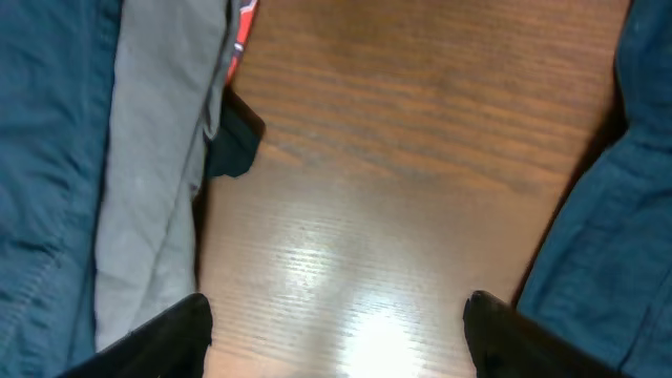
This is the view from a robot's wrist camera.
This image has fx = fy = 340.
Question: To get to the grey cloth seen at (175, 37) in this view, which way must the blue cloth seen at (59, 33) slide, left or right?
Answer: Right

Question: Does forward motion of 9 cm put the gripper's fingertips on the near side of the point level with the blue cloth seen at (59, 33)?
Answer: Yep

